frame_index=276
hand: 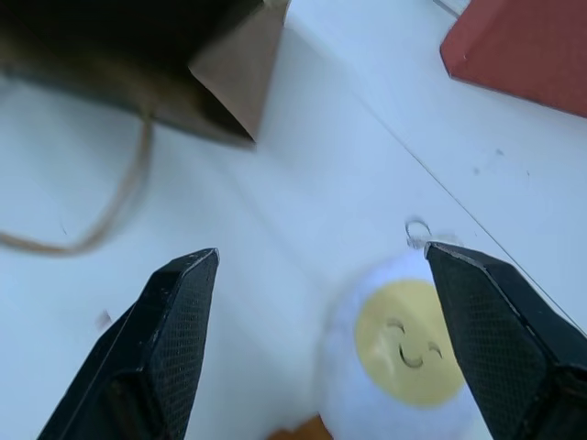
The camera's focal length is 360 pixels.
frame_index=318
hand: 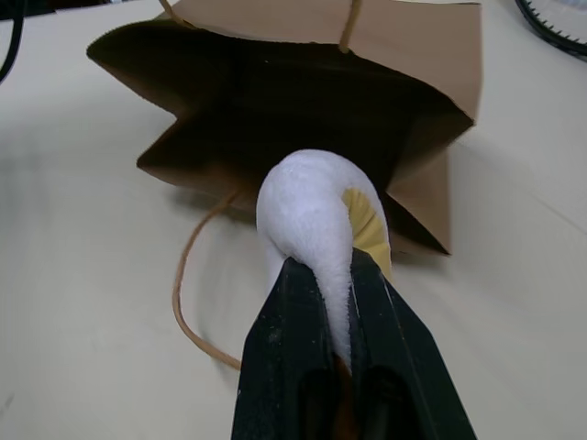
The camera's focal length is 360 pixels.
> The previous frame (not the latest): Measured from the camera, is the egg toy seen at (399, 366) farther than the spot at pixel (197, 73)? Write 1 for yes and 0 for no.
0
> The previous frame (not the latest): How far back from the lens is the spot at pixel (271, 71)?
9.9 inches.
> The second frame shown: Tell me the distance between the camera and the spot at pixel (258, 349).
2.5 inches.
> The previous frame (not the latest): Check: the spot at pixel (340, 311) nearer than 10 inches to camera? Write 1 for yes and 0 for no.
1
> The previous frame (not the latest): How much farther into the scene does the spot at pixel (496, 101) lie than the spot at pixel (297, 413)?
8.6 inches.
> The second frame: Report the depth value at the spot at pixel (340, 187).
3.9 inches.
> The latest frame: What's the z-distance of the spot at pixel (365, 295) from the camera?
2.6 inches.
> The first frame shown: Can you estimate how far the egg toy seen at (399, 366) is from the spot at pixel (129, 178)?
6.1 inches.
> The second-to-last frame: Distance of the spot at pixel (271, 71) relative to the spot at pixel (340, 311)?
6.7 inches.
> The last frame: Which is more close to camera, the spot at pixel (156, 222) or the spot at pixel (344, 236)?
The spot at pixel (344, 236).
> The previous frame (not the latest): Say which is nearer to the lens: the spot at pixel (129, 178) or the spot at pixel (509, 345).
The spot at pixel (509, 345).
